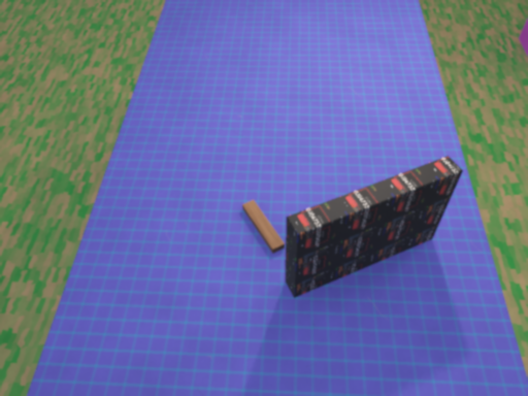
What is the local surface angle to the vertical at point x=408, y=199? 0°.
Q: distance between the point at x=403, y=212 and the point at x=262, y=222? 18.8 cm.
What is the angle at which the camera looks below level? 51°.
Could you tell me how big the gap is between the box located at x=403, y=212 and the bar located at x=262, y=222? 4.2 cm.
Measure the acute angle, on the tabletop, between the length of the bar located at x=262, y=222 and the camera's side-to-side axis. 61°.
